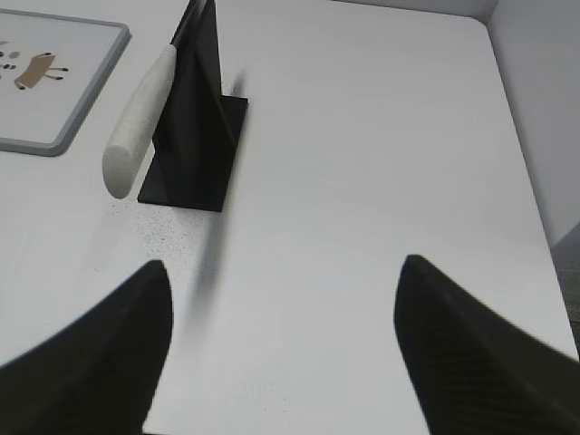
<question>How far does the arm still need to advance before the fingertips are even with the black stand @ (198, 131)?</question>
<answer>29.4 cm</answer>
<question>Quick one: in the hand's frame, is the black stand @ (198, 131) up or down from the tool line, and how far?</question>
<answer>3.6 cm down</answer>
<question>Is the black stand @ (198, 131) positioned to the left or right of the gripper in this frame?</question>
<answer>left</answer>
